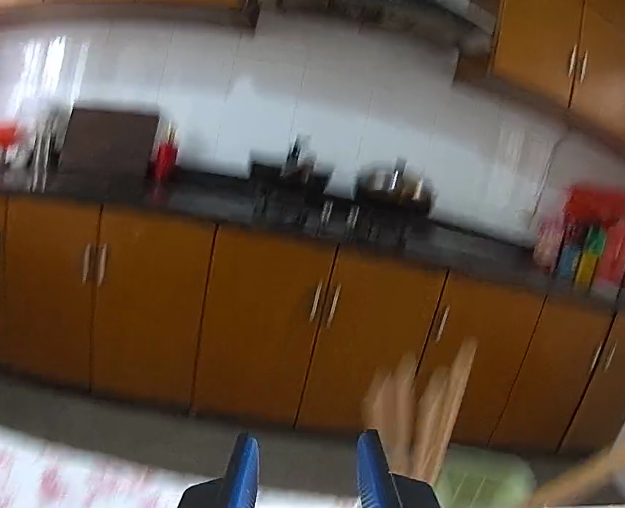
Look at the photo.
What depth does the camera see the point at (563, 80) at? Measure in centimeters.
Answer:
152.9
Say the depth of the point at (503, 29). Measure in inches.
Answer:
58.2
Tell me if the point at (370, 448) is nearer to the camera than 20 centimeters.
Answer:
Yep.
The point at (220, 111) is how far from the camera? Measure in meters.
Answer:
1.834
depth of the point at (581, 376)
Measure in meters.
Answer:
1.571
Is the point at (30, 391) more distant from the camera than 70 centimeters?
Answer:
Yep.
